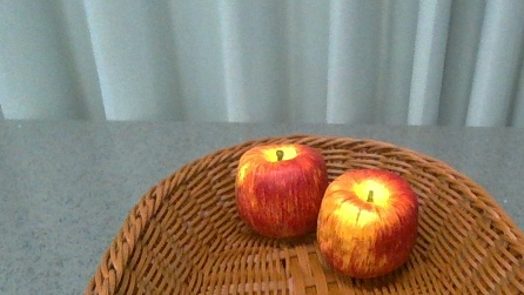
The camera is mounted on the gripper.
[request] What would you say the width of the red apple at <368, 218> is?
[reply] 6.4 centimeters.
